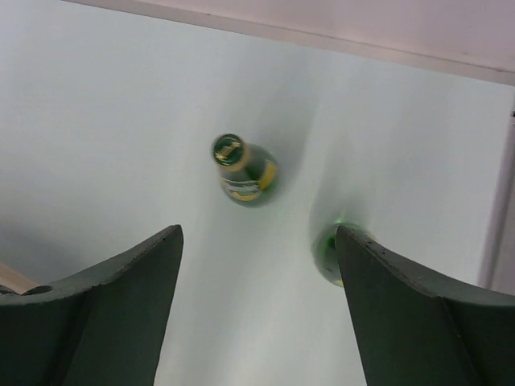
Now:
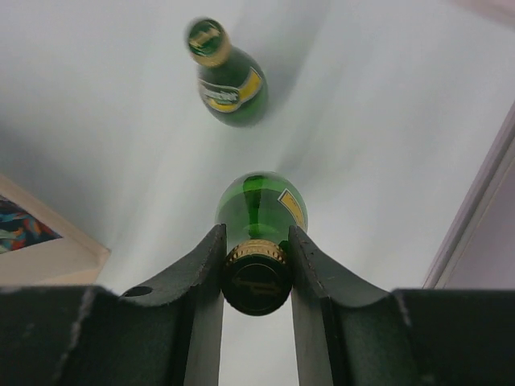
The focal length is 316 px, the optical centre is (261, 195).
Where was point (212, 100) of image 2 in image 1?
[235, 192]
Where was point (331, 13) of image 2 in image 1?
[323, 93]
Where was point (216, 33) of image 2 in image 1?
[237, 144]
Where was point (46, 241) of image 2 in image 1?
hidden
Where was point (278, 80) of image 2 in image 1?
[287, 158]
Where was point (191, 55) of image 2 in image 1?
[216, 164]
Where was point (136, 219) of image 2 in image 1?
[173, 308]
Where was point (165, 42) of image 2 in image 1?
[180, 141]
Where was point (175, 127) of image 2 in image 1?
[199, 215]
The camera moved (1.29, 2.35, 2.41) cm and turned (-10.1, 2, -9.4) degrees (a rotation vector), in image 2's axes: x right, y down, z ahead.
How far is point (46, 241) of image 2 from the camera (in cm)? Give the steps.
Match in image 1: hidden, so can't triangulate
Depth by eye ≈ 36.3 cm
